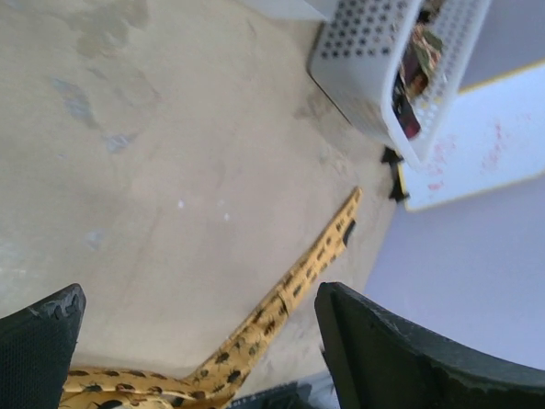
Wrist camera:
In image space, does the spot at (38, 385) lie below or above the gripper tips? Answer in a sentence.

In the camera image, the spot at (38, 385) is below the gripper tips.

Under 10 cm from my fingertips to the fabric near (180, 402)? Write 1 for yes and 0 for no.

0

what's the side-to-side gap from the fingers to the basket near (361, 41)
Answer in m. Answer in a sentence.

Measured sideways from the fingers, the position of the basket near (361, 41) is 0.132 m to the right.

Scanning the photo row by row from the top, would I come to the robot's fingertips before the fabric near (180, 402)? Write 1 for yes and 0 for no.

1.

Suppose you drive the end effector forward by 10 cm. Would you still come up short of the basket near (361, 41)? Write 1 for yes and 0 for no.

1

